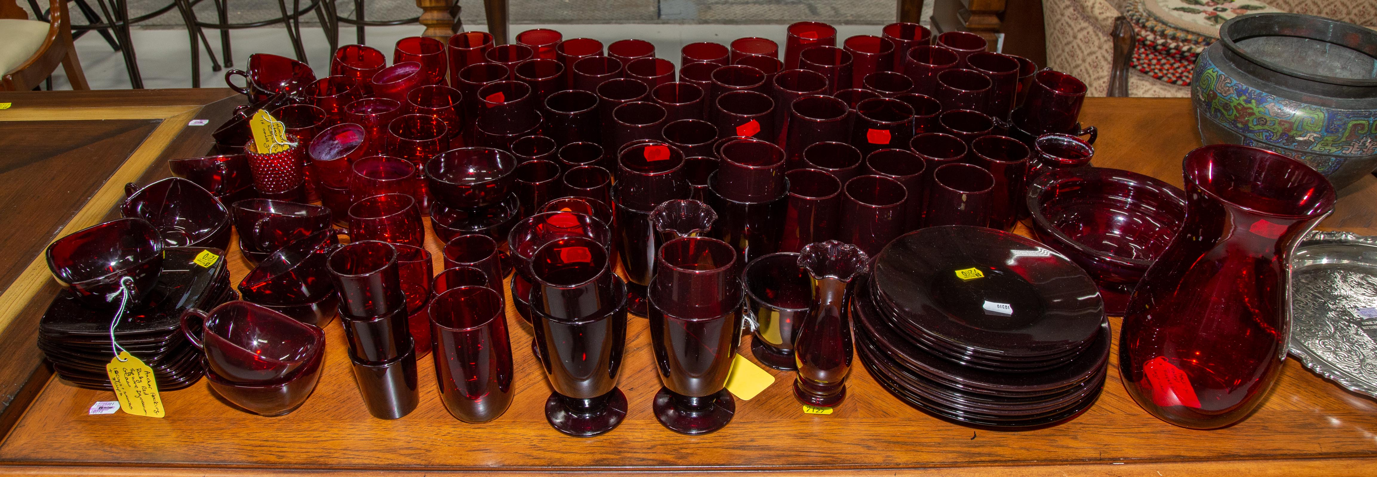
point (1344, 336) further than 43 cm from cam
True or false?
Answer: true
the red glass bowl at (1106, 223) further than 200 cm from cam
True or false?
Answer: false
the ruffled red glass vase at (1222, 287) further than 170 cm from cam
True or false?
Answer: false
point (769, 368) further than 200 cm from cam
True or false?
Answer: false
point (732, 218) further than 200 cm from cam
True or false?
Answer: false
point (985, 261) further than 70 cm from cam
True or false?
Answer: true
